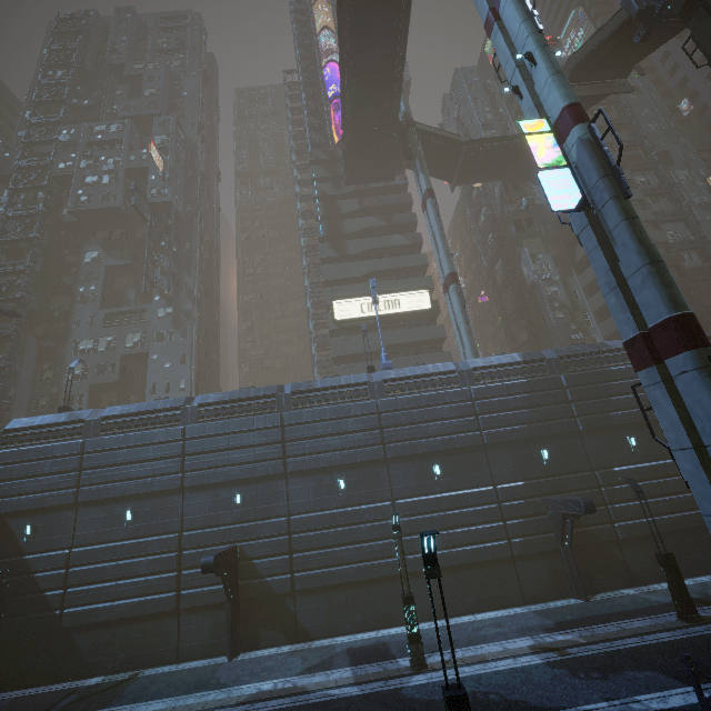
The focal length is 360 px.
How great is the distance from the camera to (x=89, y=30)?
56938 mm

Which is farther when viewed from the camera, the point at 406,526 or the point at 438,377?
the point at 438,377

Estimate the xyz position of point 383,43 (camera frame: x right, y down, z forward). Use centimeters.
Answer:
(238, -2617, 2986)

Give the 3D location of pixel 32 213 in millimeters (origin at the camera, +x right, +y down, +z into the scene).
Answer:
(-38582, -16934, 42500)

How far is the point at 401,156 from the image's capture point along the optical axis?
41375 millimetres

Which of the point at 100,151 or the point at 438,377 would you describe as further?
the point at 100,151

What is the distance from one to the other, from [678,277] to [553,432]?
29690 mm

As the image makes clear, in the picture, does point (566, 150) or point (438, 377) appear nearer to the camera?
point (566, 150)

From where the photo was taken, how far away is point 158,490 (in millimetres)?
20531

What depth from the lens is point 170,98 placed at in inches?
2109

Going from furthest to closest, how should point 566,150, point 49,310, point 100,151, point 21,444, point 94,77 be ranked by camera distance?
point 94,77
point 100,151
point 49,310
point 21,444
point 566,150

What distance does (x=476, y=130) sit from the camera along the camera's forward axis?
155 ft

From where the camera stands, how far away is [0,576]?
19.0m

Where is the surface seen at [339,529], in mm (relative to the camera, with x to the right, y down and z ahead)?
(-898, 9690, 19812)

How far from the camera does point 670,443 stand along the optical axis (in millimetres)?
10867

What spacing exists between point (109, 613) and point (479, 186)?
52.4 m

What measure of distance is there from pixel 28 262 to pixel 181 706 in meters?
46.4

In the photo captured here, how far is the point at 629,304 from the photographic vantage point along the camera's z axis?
11.8m

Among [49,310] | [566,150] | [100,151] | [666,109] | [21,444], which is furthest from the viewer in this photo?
[666,109]

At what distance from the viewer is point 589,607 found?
56.7 ft

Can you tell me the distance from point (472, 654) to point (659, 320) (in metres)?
14.4

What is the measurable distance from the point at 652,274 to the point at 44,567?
30.4m

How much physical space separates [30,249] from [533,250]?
58.5 metres
